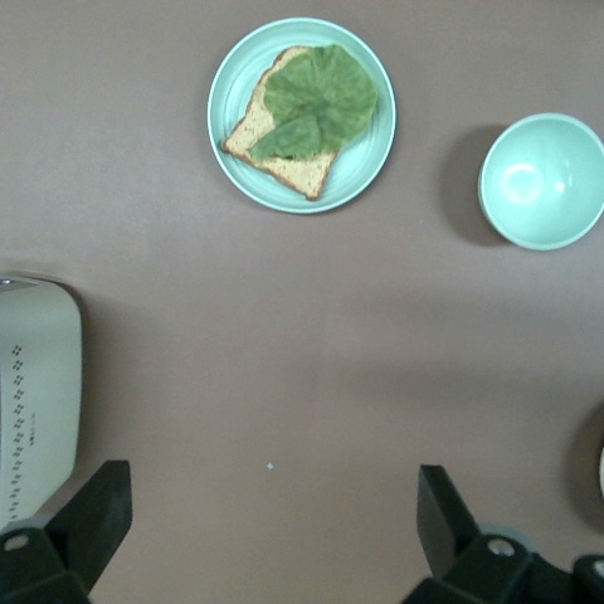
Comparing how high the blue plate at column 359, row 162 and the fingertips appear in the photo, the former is higher.
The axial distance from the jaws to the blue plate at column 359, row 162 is 39 centimetres.
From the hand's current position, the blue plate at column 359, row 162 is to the right.
